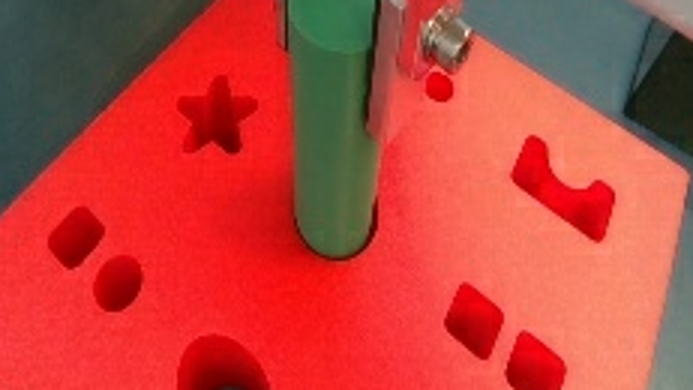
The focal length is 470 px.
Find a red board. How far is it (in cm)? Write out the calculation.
Position in the image: (628, 376)
Opposite edges: (4, 213), (652, 351)
Size in the image = sqrt((652 - 4)^2 + (351 - 213)^2) = 663 px
Physical size ≈ 25.7 cm
Distance from the camera = focal length * physical size / size in the image = 470 * 25.7 / 663 = 18.2 cm
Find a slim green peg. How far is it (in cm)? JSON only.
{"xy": [340, 124], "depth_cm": 13.9}
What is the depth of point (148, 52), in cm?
25.6
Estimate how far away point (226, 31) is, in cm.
24.3
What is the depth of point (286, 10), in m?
0.14
